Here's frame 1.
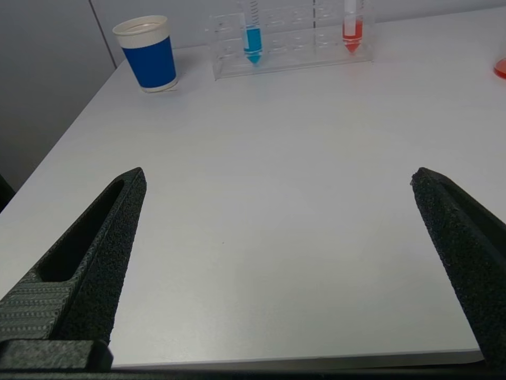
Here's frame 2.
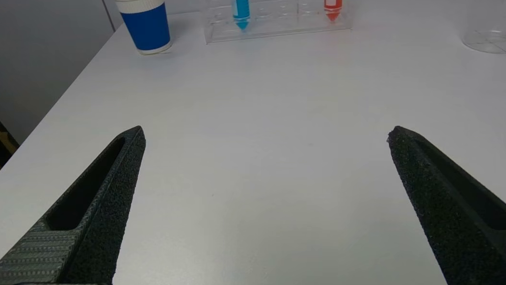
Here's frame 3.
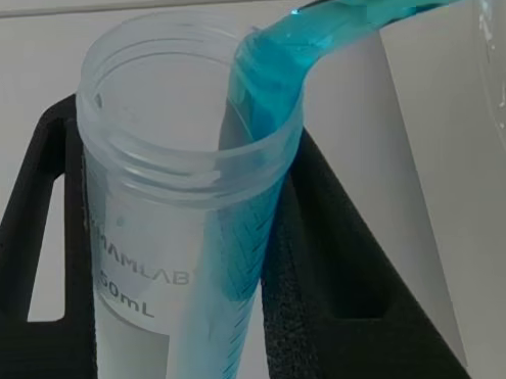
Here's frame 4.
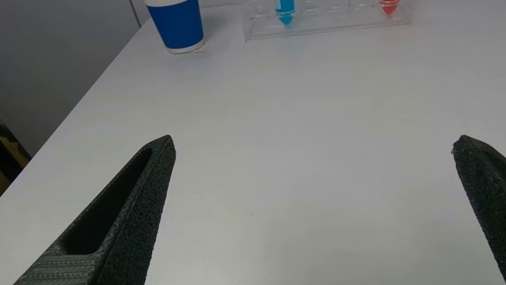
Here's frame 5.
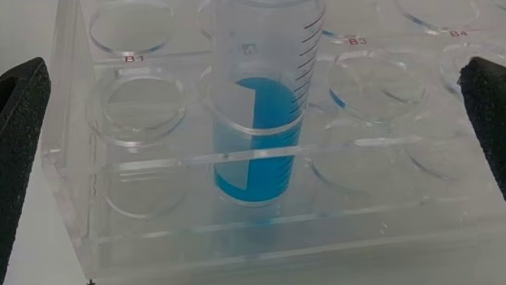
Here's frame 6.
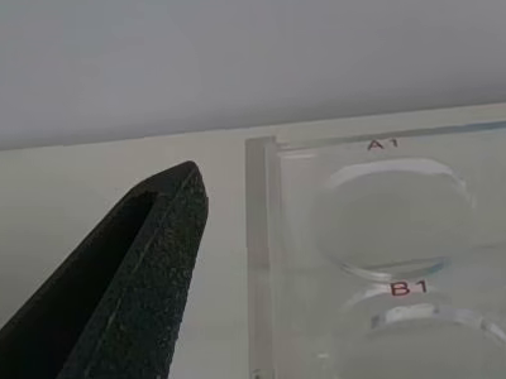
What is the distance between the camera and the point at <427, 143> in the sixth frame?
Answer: Roughly 0.156m
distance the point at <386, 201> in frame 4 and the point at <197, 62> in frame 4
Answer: Roughly 0.336m
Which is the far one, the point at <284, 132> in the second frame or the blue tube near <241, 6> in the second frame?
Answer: The blue tube near <241, 6> in the second frame
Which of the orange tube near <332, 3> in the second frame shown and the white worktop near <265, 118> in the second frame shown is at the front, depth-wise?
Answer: The white worktop
